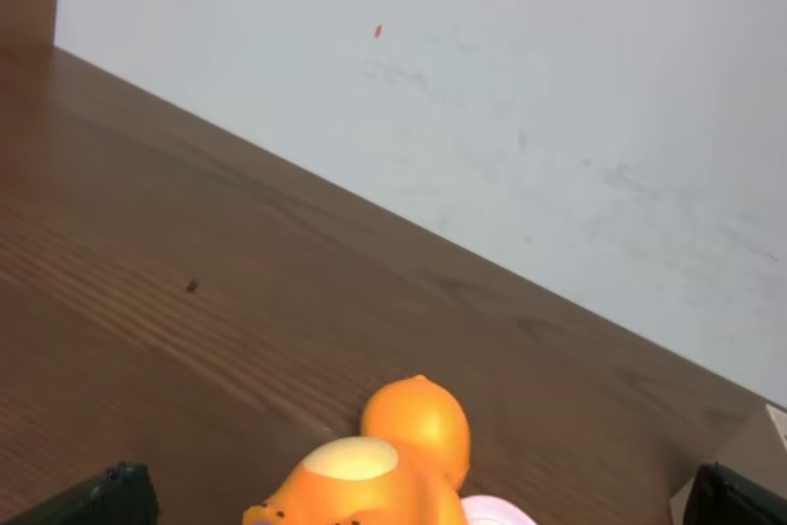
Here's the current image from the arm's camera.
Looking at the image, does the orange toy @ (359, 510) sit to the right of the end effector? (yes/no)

No.

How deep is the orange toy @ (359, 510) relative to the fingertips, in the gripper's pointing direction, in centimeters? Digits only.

8.4

